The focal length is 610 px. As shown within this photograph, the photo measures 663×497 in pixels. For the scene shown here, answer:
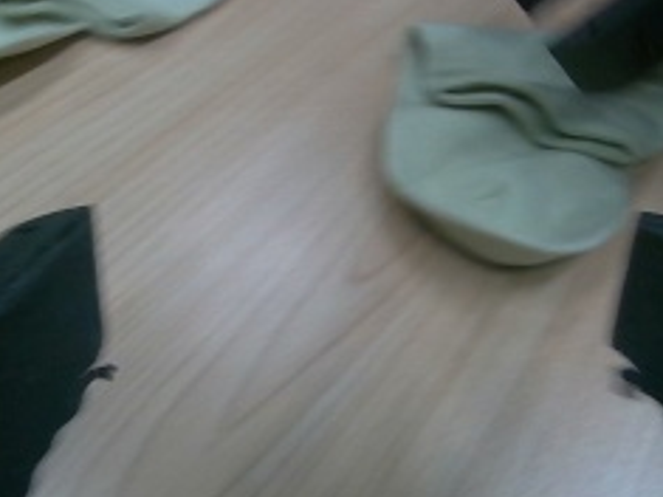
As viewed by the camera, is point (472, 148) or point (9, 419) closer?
point (9, 419)

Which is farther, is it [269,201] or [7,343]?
[269,201]

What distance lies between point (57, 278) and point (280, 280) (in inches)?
3.50

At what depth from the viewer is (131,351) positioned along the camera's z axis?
0.15m

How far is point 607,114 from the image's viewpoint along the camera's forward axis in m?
0.20

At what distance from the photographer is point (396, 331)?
0.16 meters

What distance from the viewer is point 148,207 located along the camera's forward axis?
6.86 inches

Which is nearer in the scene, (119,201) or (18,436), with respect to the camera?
(18,436)

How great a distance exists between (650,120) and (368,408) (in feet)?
0.46

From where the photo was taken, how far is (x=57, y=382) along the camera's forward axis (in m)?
0.08

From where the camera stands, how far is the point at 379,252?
172 mm

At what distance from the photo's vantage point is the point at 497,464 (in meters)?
0.14

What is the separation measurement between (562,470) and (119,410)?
9.9cm

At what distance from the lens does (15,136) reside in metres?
0.19

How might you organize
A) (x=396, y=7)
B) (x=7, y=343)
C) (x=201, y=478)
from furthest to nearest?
1. (x=396, y=7)
2. (x=201, y=478)
3. (x=7, y=343)

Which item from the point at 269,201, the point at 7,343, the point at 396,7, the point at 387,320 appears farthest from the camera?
the point at 396,7

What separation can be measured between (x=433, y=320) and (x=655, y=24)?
0.10 meters

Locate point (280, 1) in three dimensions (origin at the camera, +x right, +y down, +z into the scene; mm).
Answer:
(-21, -103, 250)

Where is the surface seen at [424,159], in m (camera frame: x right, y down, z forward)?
(0.028, -0.027, 0.186)

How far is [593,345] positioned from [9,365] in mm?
138

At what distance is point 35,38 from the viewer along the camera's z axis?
206mm

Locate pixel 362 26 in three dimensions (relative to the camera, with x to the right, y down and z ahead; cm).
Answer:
(1.2, -8.9, 24.3)

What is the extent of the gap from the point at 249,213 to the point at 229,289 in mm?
27
